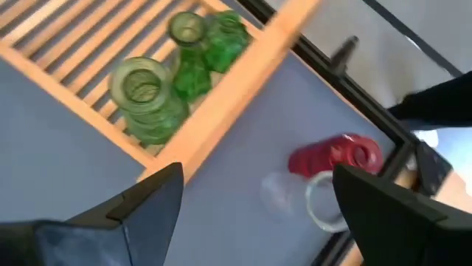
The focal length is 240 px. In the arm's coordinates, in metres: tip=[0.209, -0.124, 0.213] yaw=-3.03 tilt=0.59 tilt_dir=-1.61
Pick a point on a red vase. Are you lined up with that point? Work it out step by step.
Red vase: pixel (349, 148)
Going straight down, the gripper lands at: (226, 184)
Offset right in the image ≈ 0.104 m
Offset up in the image ≈ 0.030 m
Image right, in the arm's axes = (cos(yaw), sin(yaw)) = (cos(-3.03), sin(-3.03)) = (-0.994, -0.111)
Image up, in the arm's axes = (-sin(yaw), cos(yaw)) = (0.111, -0.994)
Move = offset right × image right + offset up × image up = 0.104 × (-0.994, -0.111) + 0.030 × (0.111, -0.994) = (-0.100, -0.041) m
New position = tip + move = (0.209, -0.124) + (-0.100, -0.041) = (0.109, -0.165) m
Length of the move = √((-0.100)² + (-0.041)²) = 0.108 m
Lined up (within 0.02 m)? 0.108 ≥ 0.02, so no
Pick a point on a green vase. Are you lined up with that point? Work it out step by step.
Green vase: pixel (228, 37)
Going straight down, the gripper lands at: (226, 184)
Offset right in the image ≈ -0.002 m
Offset up in the image ≈ 0.181 m
Image right, in the arm's axes = (cos(yaw), sin(yaw)) = (cos(-3.03), sin(-3.03)) = (-0.994, -0.111)
Image up, in the arm's axes = (-sin(yaw), cos(yaw)) = (0.111, -0.994)
Move = offset right × image right + offset up × image up = -0.002 × (-0.994, -0.111) + 0.181 × (0.111, -0.994) = (0.022, -0.180) m
New position = tip + move = (0.209, -0.124) + (0.022, -0.180) = (0.231, -0.304) m
Length of the move = √(0.022² + (-0.180)²) = 0.181 m
Lined up (within 0.02 m)? 0.181 ≥ 0.02, so no
